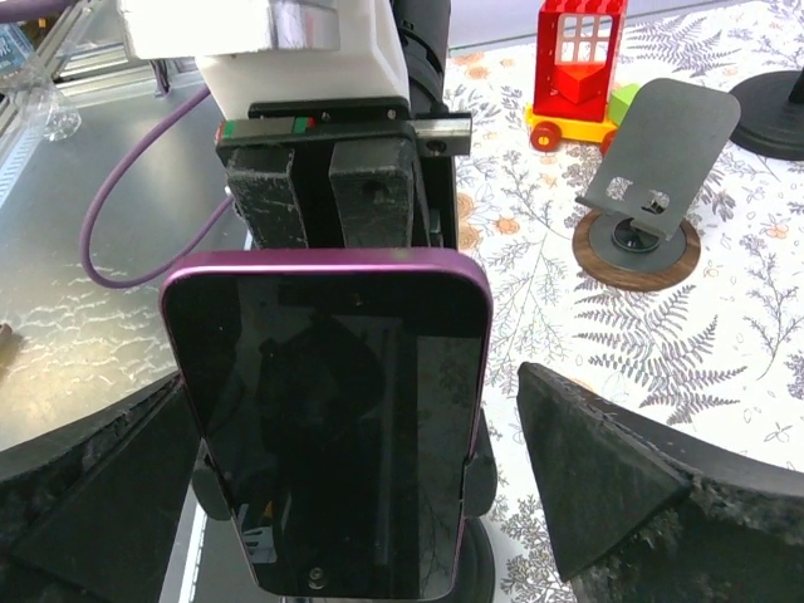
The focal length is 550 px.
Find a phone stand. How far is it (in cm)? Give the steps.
Location: (627, 200)
Edge pixels: (621, 287), (679, 82)
Span in pixels = sqrt((679 - 621)**2 + (287 - 82)**2) = 213 px
Actual span ~ 14.6 cm
Depth = focal length * actual span / span in pixels = 550 * 14.6 / 213 = 37.7 cm
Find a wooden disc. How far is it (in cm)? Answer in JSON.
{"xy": [616, 277], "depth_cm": 41.5}
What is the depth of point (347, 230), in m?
0.164
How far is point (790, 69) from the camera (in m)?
0.524
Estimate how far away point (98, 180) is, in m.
0.647
